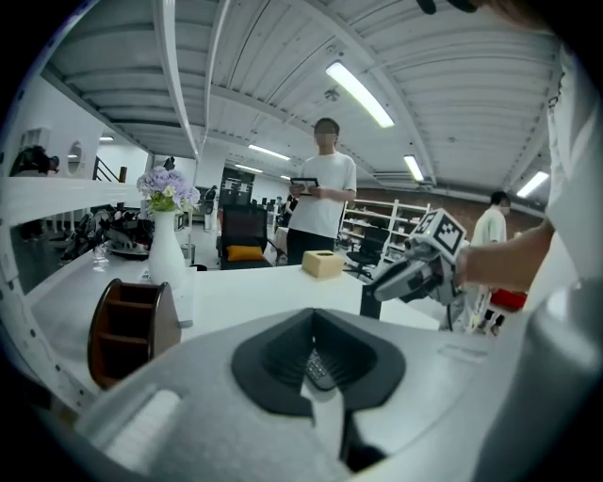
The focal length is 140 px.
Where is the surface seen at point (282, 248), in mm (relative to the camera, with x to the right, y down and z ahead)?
(-415, 152, 2252)

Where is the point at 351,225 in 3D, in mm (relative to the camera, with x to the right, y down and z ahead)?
(1538, -464, 4851)

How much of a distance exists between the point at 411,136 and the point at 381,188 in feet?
8.563

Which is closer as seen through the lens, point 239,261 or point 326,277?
point 326,277

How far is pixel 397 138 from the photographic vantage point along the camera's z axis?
2.202 m

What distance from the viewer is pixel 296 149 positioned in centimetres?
375.1

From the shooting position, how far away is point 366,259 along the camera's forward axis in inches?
96.98

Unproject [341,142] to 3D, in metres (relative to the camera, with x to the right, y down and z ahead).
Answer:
(0.810, -2.336, 3.017)

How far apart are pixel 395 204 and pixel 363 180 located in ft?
5.202

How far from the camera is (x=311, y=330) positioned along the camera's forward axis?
0.324 feet

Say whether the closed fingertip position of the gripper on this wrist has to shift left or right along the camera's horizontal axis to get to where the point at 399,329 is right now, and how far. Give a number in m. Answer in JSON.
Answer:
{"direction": "right", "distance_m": 0.043}

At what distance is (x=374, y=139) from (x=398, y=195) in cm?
230.0

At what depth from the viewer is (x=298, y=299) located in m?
0.415

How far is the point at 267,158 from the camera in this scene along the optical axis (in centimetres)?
435.9

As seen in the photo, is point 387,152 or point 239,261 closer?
point 239,261

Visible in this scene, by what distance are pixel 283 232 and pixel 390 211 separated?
11.745 ft

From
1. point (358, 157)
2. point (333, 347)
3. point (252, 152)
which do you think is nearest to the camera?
point (333, 347)

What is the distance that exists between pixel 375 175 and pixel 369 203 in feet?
3.231

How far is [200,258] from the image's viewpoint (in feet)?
6.695

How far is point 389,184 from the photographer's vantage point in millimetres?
4134

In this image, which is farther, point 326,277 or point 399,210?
point 399,210

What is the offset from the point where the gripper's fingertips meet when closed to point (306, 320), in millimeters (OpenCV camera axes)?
(-9, 7, -14)

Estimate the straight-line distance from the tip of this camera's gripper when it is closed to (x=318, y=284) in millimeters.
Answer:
446

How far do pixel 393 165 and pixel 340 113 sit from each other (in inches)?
89.52

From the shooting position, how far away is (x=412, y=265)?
0.675 feet

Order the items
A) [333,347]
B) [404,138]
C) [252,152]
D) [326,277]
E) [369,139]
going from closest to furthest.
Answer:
1. [333,347]
2. [326,277]
3. [404,138]
4. [369,139]
5. [252,152]

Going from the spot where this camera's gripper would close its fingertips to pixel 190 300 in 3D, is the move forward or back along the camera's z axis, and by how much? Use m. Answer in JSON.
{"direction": "forward", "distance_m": 0.164}
